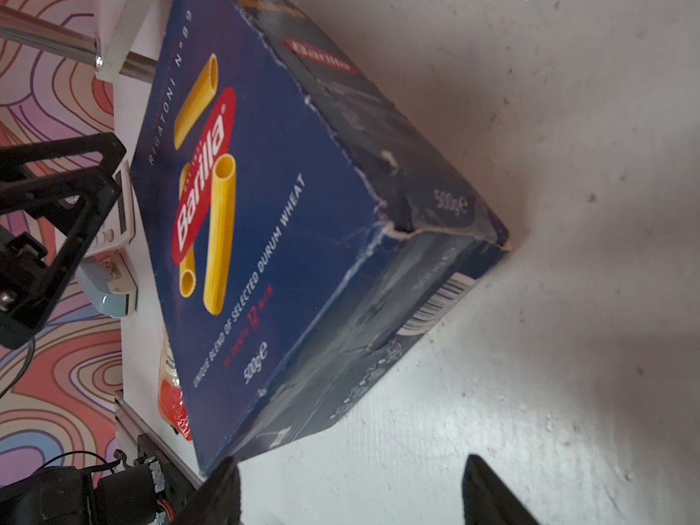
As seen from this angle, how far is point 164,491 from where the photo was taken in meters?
0.39

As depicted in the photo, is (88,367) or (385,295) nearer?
(385,295)

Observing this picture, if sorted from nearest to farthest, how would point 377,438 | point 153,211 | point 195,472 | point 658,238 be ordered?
point 658,238, point 377,438, point 153,211, point 195,472

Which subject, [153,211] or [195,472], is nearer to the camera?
[153,211]

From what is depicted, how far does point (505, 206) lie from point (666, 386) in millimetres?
68

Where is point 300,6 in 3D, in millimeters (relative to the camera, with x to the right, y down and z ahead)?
(-31, -146, 219)

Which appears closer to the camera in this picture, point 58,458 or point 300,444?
point 300,444

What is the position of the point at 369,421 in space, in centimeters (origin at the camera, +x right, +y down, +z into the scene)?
(1.0, 7.7, 17.7)

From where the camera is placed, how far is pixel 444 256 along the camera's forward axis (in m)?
0.10

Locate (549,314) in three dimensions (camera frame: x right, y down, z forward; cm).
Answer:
(6.7, 1.7, 11.8)

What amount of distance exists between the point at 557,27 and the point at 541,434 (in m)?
0.13

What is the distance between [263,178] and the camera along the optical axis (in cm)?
11.9

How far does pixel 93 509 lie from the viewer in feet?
1.16

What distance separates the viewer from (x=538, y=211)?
12.1 centimetres

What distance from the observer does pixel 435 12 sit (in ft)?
0.49

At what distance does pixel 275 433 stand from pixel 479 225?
0.377 feet

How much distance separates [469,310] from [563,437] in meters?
0.05

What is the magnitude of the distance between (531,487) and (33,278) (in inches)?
9.28

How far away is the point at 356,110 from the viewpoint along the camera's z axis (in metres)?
0.12

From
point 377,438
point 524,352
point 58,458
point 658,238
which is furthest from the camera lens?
point 58,458

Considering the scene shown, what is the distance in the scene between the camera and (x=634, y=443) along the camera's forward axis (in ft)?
0.33

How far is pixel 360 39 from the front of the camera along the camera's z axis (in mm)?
182

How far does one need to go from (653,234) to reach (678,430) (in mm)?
51
